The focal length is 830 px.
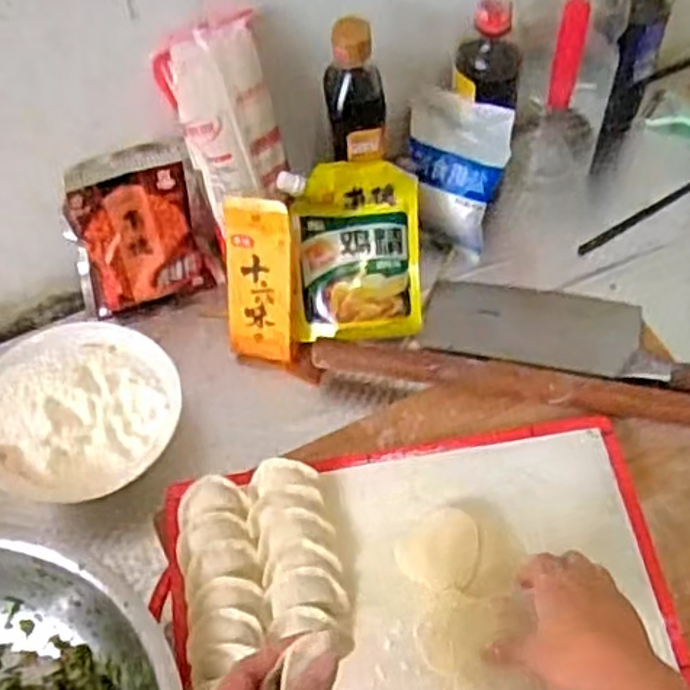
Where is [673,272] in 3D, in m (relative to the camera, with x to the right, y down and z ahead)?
(0.339, -0.075, 0.848)

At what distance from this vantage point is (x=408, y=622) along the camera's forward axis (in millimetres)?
620

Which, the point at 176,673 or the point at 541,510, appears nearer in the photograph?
the point at 176,673

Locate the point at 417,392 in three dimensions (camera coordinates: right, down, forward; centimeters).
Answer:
(6.7, 4.5, 76.2)

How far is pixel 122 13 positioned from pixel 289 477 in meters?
0.371

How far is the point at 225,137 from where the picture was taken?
2.393 feet

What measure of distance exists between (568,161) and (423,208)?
189 millimetres

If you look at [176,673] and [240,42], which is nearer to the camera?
[176,673]

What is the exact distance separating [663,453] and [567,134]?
38.7cm

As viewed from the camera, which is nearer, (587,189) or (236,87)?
(236,87)

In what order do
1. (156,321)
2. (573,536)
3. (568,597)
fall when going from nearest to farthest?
(568,597)
(573,536)
(156,321)

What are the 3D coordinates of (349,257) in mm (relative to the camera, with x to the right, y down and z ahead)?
(6, -80, 795)

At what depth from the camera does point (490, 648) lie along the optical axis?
0.594 metres

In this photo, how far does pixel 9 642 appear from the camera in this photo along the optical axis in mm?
663

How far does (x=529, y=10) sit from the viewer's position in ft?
2.685

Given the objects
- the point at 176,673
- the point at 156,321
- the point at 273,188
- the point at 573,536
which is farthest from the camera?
the point at 156,321

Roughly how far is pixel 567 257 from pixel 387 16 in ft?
0.952

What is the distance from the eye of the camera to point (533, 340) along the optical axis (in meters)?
0.786

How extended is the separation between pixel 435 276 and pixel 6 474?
1.462ft

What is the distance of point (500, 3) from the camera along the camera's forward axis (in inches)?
29.00

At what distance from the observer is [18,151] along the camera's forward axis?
0.717 metres

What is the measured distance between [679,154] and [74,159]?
629mm

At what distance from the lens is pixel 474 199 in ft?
2.716
